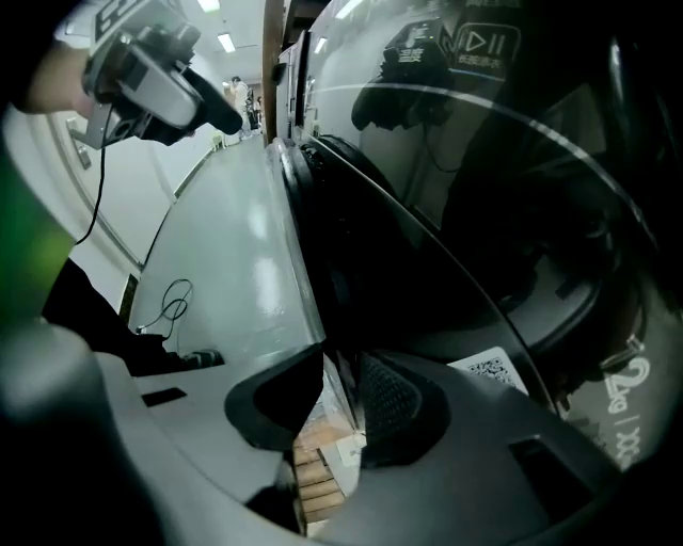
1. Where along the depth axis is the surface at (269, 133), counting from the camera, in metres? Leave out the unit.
1.139
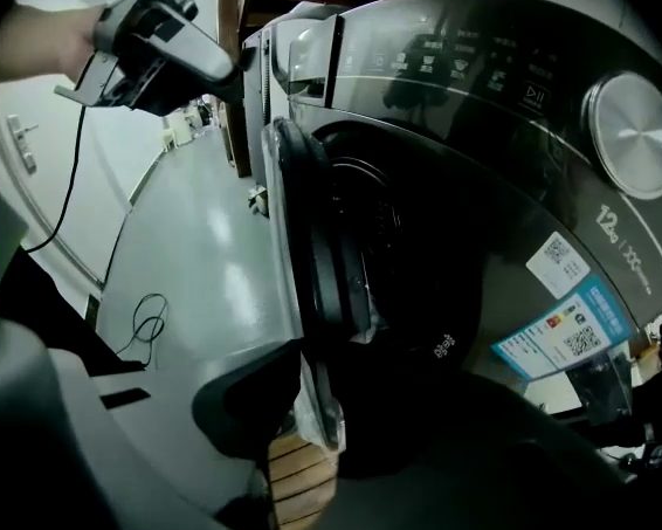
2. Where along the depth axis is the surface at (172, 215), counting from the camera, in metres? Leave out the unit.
1.054
